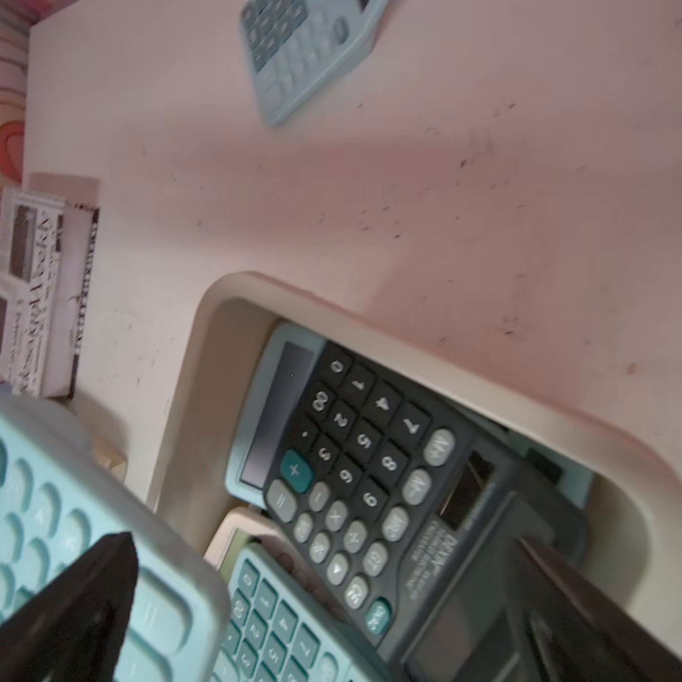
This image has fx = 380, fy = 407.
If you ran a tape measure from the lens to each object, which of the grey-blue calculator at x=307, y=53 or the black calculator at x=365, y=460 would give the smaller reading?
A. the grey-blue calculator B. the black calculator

B

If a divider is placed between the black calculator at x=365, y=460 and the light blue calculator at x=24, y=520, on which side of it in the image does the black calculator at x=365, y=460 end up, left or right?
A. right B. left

A

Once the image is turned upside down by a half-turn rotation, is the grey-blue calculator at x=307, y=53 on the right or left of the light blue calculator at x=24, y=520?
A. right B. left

B

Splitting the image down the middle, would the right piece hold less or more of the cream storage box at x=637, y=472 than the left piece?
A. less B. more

B

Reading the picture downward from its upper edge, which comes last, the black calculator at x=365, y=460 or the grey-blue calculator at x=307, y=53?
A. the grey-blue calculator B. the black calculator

B

